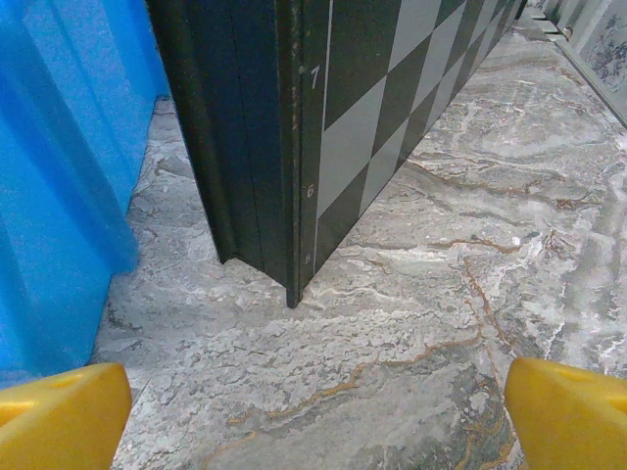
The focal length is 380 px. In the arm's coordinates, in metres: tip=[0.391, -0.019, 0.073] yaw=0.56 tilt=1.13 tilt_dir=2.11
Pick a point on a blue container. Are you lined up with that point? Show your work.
Blue container: at (83, 77)
Spot straight below the gripper: (314, 433)
Gap right in the image: about -0.089 m
Gap up in the image: about 0.109 m
Image right, in the arm's axes = (cos(yaw), sin(yaw)) = (cos(0.56), sin(0.56)) = (0.847, 0.531)
Image up, in the arm's axes = (-sin(yaw), cos(yaw)) = (-0.531, 0.847)
Move = gap right * image right + gap up * image up = -0.089 * (0.847, 0.531) + 0.109 * (-0.531, 0.847) = (-0.133, 0.045) m
Goal = tip + move = (0.391, -0.019) + (-0.133, 0.045) = (0.258, 0.026) m
Length of the move = sqrt((-0.133)^2 + 0.045^2) = 0.140 m
Lined up (within 0.02 m)? 0.140 >= 0.02, so no
